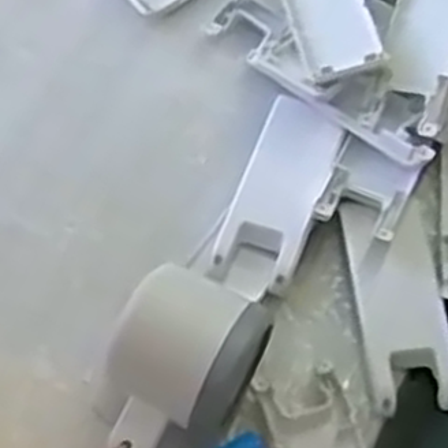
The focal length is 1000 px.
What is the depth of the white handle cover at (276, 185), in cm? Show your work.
Opposite edges: (316, 111), (238, 292)
Actual size ~ 9.4 cm
Size in pixels = sqrt((316 - 238)**2 + (292 - 111)**2) = 197 px
Depth = focal length * actual size / size in pixels = 1000 * 9.4 / 197 = 47.7 cm
